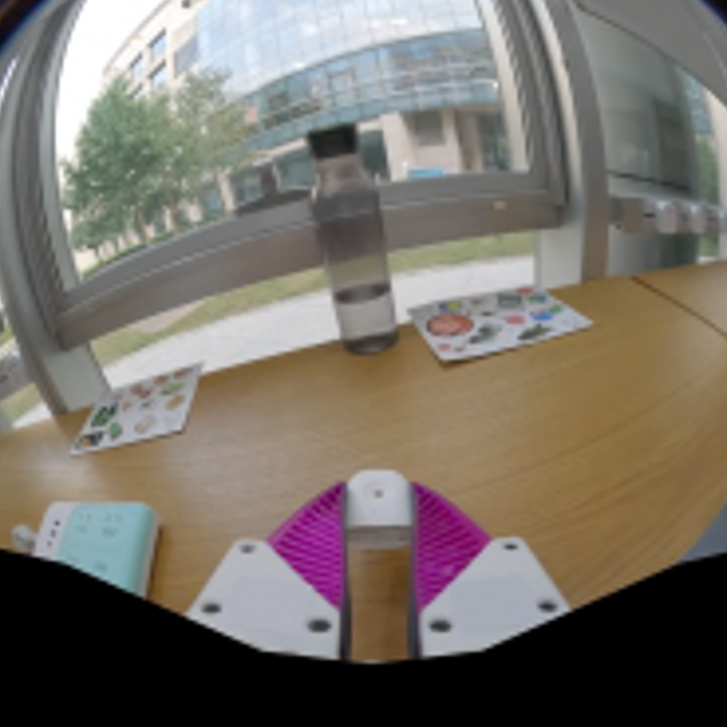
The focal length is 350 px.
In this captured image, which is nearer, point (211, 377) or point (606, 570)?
point (606, 570)

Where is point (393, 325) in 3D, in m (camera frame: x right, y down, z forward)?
(0.034, -0.043, 0.395)

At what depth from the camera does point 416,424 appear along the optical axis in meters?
0.285

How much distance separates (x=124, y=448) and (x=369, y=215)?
0.377 meters

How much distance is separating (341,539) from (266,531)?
145 millimetres

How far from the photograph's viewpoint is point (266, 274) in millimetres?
456

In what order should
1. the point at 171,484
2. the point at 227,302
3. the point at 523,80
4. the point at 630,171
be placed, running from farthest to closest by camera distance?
the point at 630,171 > the point at 227,302 > the point at 523,80 > the point at 171,484

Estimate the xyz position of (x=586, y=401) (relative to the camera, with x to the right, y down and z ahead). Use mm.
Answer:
(196, 35, 258)

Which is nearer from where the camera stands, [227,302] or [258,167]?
[258,167]

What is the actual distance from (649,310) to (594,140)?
0.886 ft

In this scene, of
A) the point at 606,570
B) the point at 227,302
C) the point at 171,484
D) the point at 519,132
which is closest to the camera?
the point at 606,570

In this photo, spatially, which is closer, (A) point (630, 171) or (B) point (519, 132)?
(B) point (519, 132)

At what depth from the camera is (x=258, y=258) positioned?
441mm

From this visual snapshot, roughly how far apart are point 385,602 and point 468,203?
1.551 feet

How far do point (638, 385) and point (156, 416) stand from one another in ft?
1.727

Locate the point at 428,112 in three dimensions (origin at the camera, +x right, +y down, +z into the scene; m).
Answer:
(0.098, -0.383, 0.419)

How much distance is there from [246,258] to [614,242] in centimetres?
80.2

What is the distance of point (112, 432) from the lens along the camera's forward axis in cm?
34.8

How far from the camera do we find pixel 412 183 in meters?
0.437

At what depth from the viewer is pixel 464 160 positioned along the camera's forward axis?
1.522 feet

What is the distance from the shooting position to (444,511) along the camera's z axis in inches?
4.62

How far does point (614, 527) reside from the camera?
0.157m

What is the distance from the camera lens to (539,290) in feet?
1.506
